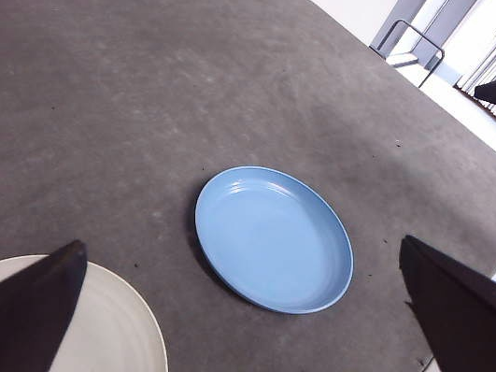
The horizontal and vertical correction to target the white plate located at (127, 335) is 10 centimeters left and 21 centimeters down.
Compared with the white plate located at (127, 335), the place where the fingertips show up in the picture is higher.
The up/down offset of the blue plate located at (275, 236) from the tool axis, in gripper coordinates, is 21 centimeters down.
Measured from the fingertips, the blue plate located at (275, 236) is 40 centimeters away.
